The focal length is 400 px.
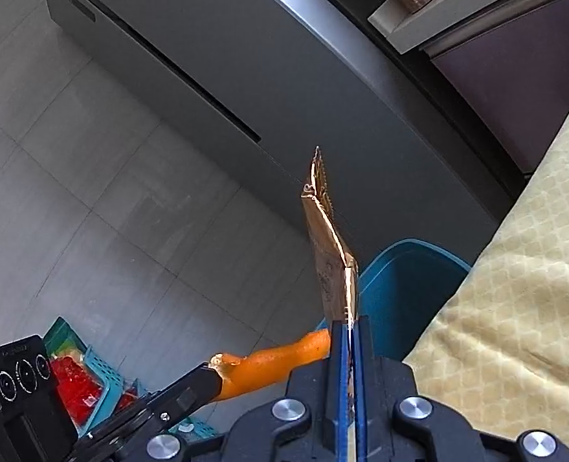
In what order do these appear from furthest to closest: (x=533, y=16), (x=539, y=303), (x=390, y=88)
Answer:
(x=390, y=88) → (x=533, y=16) → (x=539, y=303)

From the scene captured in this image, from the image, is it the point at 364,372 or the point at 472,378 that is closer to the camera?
the point at 364,372

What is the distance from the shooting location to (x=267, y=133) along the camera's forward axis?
3.179 feet

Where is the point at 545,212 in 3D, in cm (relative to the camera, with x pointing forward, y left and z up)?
(20.1, -15.5, 1.2)

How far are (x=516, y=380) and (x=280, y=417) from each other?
0.139m

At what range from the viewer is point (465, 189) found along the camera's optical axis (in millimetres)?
662

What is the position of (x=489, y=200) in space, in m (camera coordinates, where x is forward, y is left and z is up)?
(0.677, -0.383, 0.058)

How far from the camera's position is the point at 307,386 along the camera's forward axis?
9.0 centimetres

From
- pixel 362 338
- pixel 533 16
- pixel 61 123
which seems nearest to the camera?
pixel 362 338

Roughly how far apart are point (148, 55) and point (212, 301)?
0.888 m

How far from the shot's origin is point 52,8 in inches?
42.79

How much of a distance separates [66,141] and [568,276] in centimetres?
151.8

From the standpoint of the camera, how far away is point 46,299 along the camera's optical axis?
49.20 inches

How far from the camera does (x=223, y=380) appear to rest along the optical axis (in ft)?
0.723

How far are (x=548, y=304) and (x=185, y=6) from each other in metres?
0.792

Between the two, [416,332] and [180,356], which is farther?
[180,356]

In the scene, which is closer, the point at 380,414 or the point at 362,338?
the point at 380,414

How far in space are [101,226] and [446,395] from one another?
1375mm

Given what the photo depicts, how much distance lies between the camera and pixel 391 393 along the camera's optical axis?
0.081m

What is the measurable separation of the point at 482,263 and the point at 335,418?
18.8 centimetres

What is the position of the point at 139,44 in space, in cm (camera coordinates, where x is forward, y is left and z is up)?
(95.5, 41.3, 50.3)

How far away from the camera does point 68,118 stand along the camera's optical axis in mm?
1286

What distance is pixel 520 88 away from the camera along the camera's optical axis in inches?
19.51
